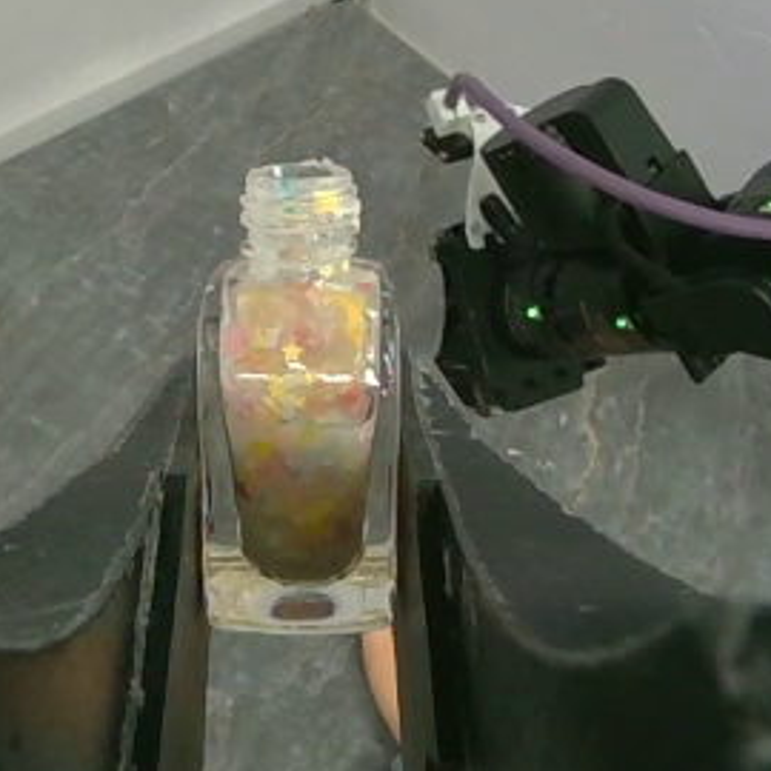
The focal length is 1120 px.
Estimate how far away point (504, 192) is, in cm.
48.8
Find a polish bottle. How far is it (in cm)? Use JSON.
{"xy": [295, 324], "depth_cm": 11.4}
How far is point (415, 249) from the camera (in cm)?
80.1
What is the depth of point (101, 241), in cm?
74.7
